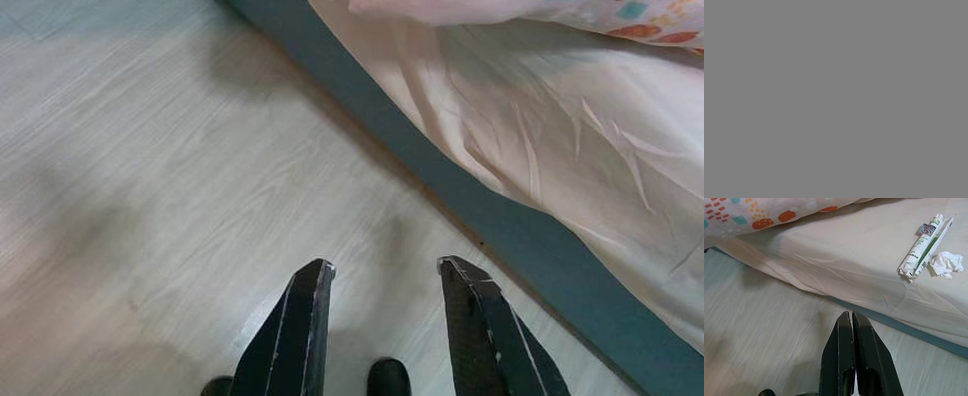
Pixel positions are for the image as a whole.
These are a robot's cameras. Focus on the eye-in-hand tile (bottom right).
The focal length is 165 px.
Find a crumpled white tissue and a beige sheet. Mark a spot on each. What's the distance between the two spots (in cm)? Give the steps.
Crumpled white tissue: pixel (946, 263), depth ≈ 26.4 cm
Beige sheet: pixel (840, 244), depth ≈ 30.9 cm
Difference across the image ≈ 17.5 cm
Depth difference = 30.9 - 26.4 = 4.5 cm
Distance = sqrt(difference across the image^2 + depth difference^2) = sqrt(17.5^2 + 4.5^2) = 18.1 cm
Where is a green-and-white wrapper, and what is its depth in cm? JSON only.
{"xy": [925, 245], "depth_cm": 27.8}
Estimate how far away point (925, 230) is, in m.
0.29
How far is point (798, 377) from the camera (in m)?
0.64
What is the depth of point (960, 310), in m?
0.27
